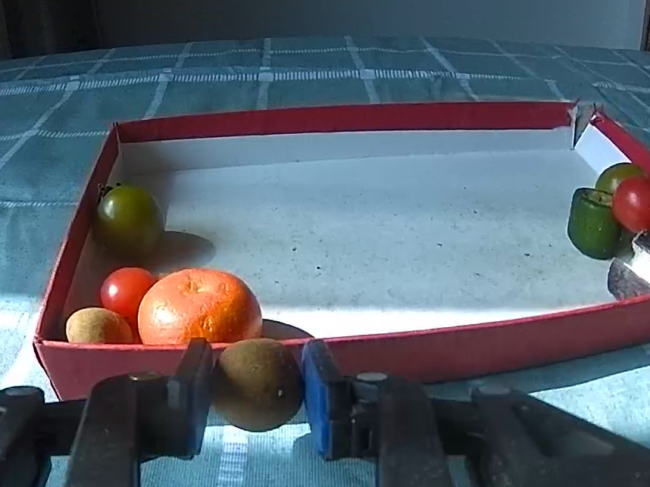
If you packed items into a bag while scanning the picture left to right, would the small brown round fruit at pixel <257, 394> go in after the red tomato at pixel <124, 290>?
Yes.
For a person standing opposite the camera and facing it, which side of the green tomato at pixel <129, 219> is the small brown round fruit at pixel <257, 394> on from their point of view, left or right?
Left.
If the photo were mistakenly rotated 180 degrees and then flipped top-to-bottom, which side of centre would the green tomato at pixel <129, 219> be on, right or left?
Right.
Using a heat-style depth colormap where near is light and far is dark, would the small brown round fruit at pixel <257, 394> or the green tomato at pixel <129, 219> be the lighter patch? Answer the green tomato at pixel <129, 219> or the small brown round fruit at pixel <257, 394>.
The small brown round fruit.
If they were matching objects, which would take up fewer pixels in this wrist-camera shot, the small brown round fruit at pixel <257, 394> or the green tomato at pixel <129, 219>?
The green tomato.
